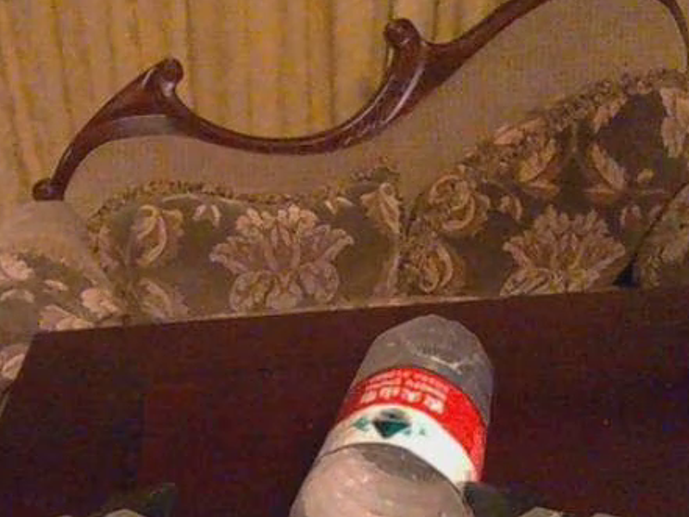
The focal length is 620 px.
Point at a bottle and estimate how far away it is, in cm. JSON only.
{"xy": [400, 453], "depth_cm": 22.2}
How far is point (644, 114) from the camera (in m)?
1.368
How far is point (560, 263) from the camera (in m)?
1.421
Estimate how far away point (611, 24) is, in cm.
149.6
